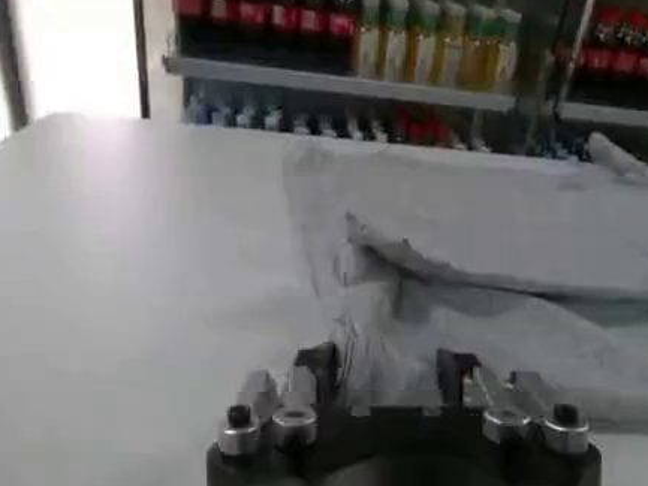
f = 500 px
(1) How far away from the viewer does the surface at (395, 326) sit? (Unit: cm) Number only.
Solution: 24.0
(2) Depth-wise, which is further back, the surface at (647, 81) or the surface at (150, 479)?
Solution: surface at (647, 81)
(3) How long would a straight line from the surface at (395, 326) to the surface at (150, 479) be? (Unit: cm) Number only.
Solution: 12.3
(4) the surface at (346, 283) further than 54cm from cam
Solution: Nope.
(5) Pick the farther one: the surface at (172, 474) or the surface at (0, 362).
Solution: surface at (0, 362)
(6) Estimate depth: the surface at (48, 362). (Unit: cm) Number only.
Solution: 21.6
